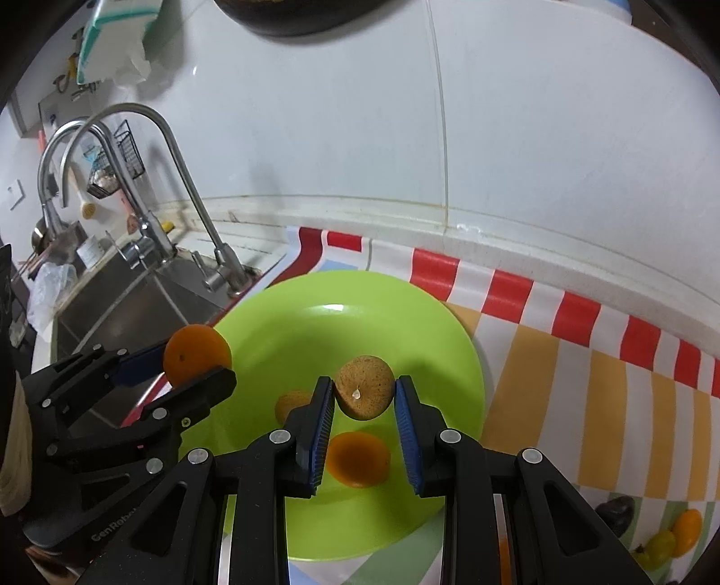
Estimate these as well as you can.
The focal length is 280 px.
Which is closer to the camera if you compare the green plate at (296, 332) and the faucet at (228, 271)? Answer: the green plate
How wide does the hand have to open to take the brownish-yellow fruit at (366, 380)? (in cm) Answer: 2.5 centimeters
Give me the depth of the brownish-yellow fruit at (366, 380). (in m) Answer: 0.112 meters
